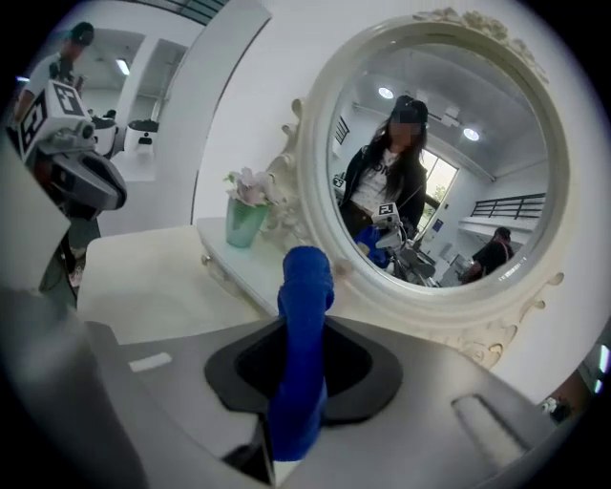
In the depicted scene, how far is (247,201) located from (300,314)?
21.3 cm

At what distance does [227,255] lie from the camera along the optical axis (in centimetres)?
25.6

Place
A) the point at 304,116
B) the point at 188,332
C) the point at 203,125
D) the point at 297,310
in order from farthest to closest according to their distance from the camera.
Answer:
the point at 203,125
the point at 304,116
the point at 188,332
the point at 297,310

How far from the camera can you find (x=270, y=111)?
1.128 ft

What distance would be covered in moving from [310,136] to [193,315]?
1.292 feet

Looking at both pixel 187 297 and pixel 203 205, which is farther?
pixel 203 205

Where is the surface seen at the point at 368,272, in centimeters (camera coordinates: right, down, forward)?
(10.5, 4.9, 23.3)

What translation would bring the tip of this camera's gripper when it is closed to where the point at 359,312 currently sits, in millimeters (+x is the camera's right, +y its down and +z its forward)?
(106, 75, 138)

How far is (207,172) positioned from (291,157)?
2.022 feet

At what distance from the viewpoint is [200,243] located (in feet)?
1.194

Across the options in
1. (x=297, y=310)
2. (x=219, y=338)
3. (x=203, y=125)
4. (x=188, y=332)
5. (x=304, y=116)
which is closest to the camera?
(x=219, y=338)

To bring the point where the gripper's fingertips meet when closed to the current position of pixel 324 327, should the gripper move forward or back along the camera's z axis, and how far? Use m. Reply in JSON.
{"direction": "back", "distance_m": 0.023}

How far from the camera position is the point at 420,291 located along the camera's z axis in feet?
0.670

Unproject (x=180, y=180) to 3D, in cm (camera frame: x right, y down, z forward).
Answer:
(-70.9, -36.3, 62.3)

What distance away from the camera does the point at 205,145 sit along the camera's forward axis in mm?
605

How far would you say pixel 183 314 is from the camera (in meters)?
0.200

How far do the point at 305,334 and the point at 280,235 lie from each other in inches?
10.26

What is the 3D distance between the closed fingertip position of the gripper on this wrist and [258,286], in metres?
0.148

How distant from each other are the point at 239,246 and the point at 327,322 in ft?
0.823

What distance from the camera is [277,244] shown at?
0.330 meters

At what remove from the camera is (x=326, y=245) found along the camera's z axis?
9.94 inches

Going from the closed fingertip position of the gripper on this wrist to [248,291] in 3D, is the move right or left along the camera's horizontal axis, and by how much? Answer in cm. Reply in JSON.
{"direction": "left", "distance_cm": 8.7}

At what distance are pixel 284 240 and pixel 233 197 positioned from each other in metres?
0.139

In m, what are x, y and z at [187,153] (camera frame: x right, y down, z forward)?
(-0.638, -0.488, 0.567)

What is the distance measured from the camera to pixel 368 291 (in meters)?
0.225

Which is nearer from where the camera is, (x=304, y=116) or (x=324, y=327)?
(x=324, y=327)
